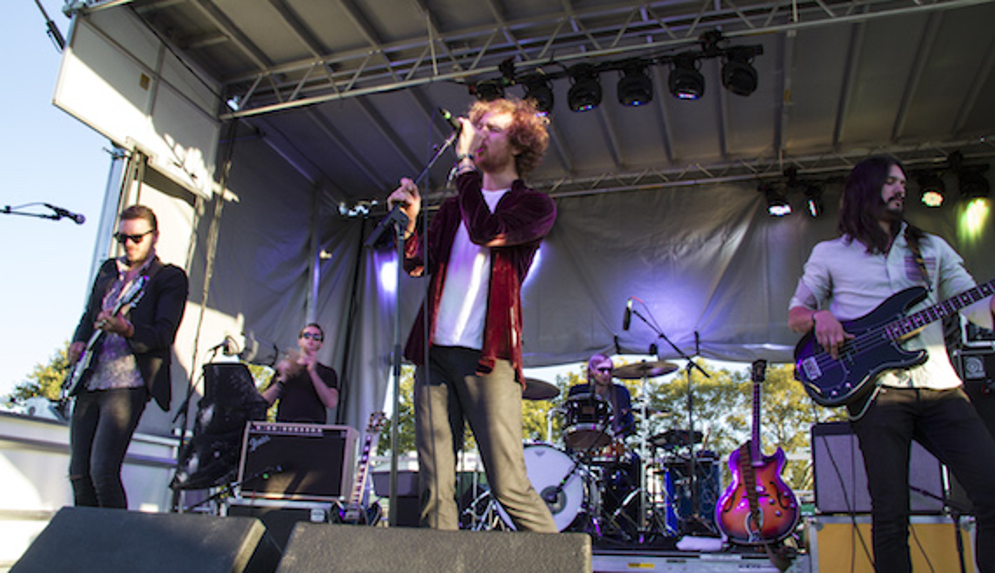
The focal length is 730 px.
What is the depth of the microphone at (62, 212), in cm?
448.4
